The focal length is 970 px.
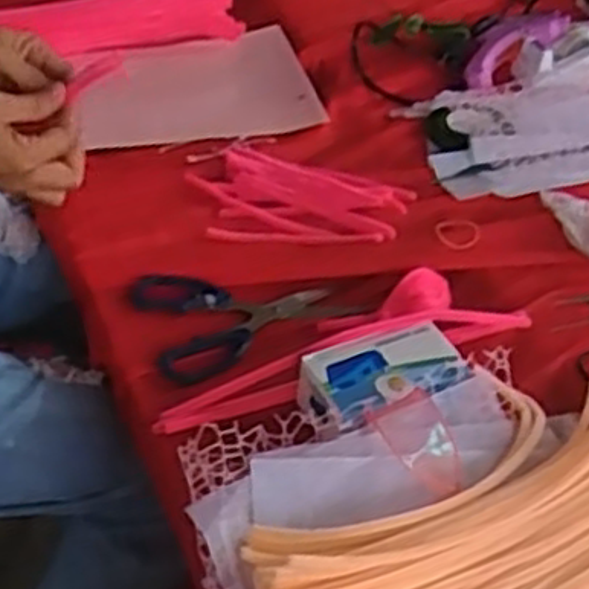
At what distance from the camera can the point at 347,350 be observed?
0.69m

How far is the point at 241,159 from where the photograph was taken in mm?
892

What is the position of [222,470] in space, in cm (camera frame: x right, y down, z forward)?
(-4.6, 11.2, 61.1)

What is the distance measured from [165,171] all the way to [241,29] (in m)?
0.25

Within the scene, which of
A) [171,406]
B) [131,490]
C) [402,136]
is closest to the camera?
[171,406]

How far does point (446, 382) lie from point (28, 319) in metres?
0.40

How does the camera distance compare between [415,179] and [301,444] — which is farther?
[415,179]

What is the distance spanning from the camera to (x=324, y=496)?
609 millimetres

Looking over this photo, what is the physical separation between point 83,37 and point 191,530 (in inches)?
24.08

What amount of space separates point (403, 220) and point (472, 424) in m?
0.24

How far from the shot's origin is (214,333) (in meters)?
0.74

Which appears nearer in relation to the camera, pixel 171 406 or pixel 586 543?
pixel 586 543

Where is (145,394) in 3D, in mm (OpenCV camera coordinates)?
(-107, 73, 701)

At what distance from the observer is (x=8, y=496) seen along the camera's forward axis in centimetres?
73.0

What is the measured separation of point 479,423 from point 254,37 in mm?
557

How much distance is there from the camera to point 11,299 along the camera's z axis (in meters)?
0.87

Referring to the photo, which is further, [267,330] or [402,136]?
[402,136]

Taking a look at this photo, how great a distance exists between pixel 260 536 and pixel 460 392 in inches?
7.09

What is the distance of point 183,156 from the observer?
2.948ft

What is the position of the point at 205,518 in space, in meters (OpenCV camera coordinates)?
(-0.054, 0.136, 0.582)

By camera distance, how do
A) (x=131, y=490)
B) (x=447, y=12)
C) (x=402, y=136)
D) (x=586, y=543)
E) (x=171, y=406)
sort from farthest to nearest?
(x=447, y=12) > (x=402, y=136) > (x=131, y=490) > (x=171, y=406) > (x=586, y=543)

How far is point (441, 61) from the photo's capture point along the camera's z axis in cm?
102.8

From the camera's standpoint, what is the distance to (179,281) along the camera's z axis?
30.69 inches
